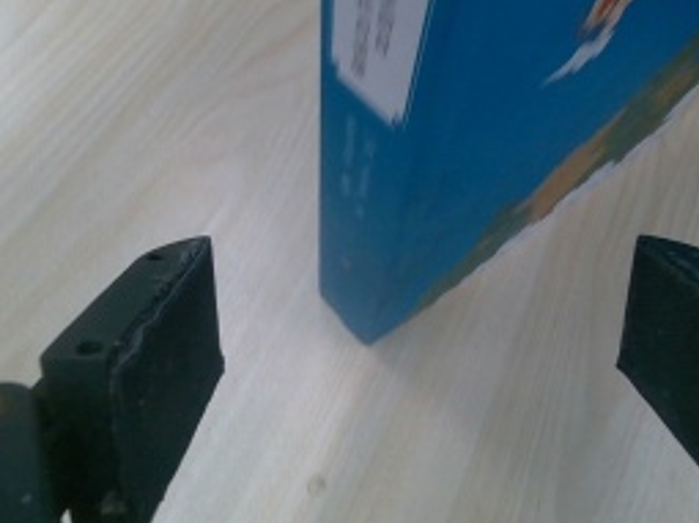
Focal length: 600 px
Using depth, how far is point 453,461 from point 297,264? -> About 3.5 in.
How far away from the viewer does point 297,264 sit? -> Estimated at 8.9 in.
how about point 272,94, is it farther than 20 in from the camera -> Nope
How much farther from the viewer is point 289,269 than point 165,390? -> It's 5.7 in farther away.
